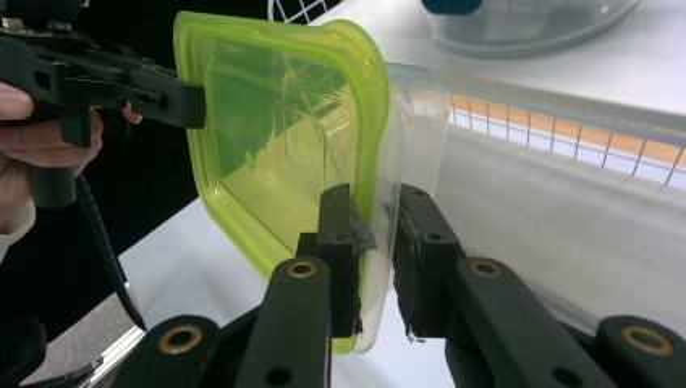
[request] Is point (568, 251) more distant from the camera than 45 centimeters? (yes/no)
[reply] No.
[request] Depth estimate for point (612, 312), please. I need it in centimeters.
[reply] 26.8 centimeters.
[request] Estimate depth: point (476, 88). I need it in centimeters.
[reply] 21.0 centimeters.
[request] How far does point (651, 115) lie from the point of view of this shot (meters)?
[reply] 0.151 meters.
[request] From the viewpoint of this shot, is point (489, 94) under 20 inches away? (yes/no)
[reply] Yes.
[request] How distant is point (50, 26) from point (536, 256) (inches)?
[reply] 15.6 inches.
